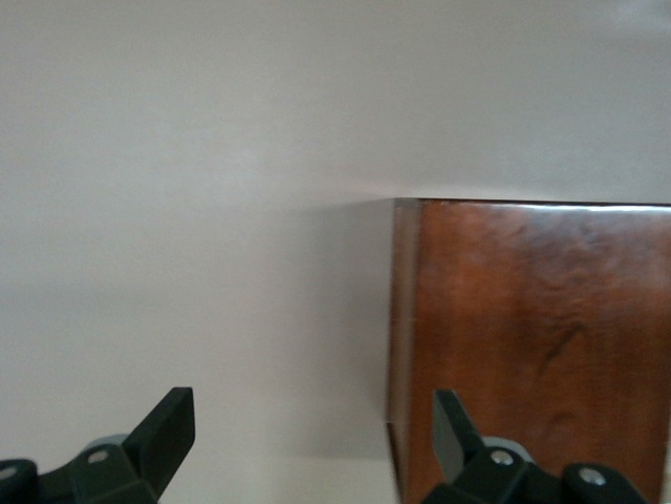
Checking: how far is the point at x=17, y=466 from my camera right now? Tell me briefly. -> I'd estimate 9.8 cm.
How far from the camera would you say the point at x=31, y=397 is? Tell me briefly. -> Roughly 63.9 cm.
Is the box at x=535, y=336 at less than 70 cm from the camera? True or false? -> true
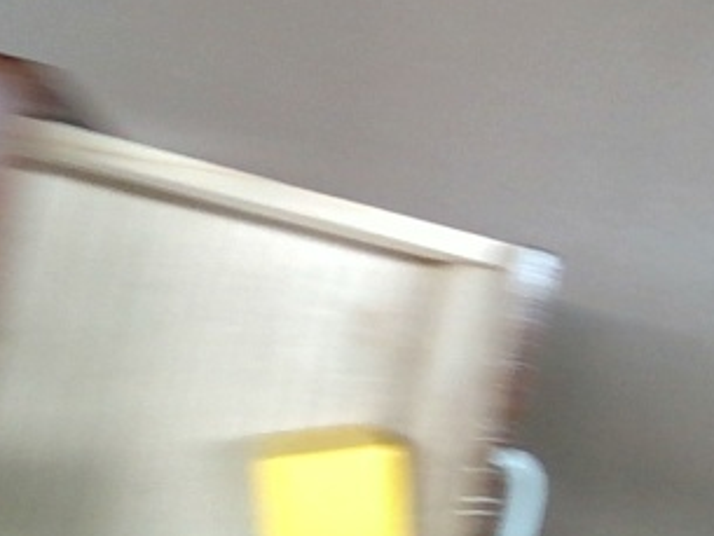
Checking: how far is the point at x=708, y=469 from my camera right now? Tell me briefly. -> I'd estimate 51.7 cm.
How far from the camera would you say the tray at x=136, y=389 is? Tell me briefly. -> Roughly 36.9 cm.
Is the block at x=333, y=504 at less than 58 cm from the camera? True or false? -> true
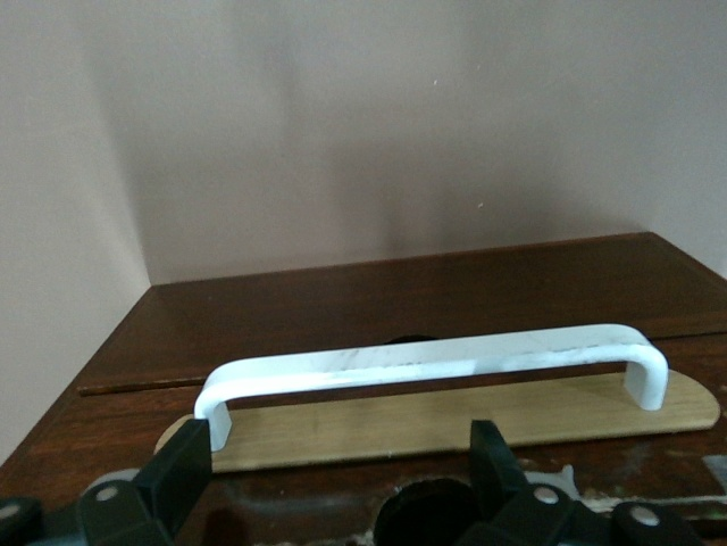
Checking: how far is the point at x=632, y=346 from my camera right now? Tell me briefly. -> I'd estimate 14.8 cm.
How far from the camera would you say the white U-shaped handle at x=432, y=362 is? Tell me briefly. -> Roughly 14.9 cm.
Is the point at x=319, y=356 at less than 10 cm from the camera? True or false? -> false
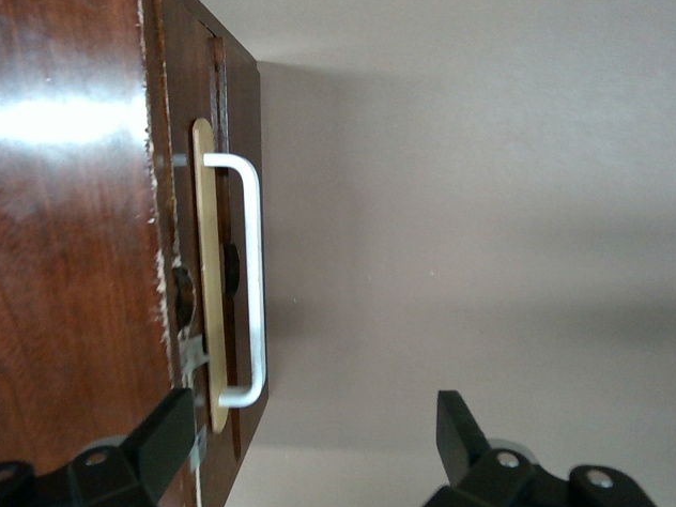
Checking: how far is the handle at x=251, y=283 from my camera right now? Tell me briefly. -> I'd estimate 26.5 cm.
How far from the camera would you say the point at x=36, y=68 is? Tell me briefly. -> Roughly 19.0 cm.
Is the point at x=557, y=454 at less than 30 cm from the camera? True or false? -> false
